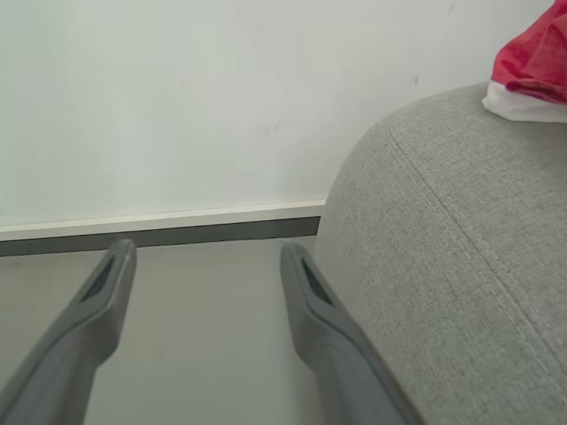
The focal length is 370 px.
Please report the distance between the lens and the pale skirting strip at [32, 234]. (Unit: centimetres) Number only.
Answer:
59.4
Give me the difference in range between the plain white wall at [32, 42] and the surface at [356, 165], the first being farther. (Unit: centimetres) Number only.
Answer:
13.0
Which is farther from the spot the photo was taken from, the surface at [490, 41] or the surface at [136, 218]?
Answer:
surface at [136, 218]
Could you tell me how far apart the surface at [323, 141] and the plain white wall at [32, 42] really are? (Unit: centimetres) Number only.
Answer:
41.8
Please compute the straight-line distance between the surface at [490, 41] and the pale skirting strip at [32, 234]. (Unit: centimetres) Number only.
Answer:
74.9
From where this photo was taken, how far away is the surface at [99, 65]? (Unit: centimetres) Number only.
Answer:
46.0
